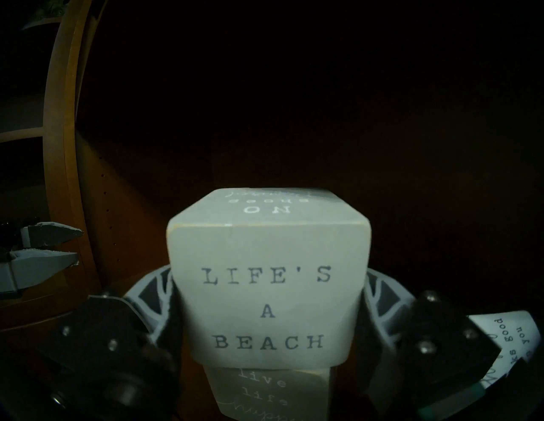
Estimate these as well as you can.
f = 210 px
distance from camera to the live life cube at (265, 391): 0.099m
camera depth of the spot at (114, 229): 0.359m
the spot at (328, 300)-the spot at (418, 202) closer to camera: The spot at (328, 300)
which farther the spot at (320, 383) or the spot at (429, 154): The spot at (429, 154)
